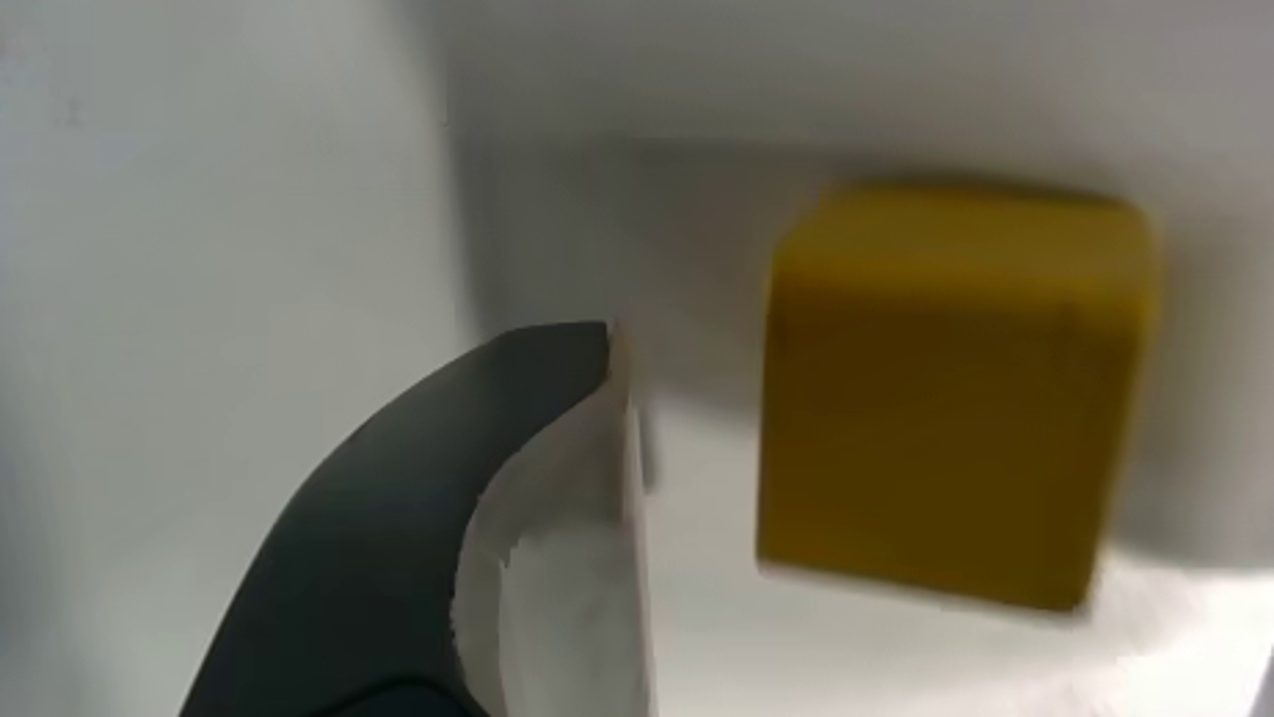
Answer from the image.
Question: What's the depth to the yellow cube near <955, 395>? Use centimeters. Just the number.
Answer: 11.8

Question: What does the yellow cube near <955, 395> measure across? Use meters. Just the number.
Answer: 0.040

